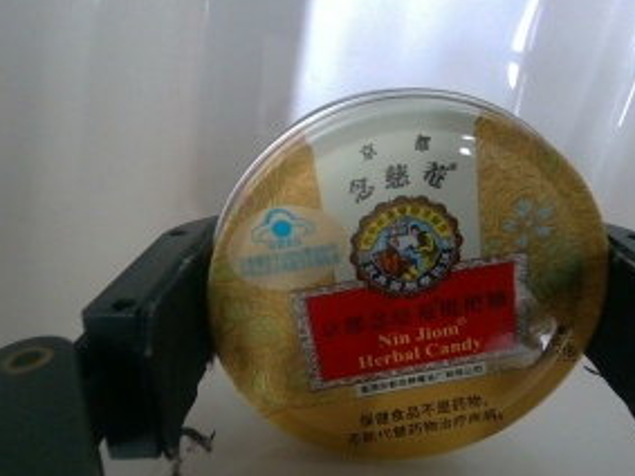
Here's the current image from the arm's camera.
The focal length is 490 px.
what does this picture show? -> a round, mostly gold tin of herbal candy sits between two dark gripper fingers against a plain whitish background.
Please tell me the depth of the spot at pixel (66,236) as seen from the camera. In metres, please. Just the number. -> 0.192
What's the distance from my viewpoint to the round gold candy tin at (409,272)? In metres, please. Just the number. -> 0.080
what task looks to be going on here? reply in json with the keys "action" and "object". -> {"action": "gripping or about to grip", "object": "round candy tin"}
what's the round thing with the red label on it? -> a tin of nin jiom herbal candy
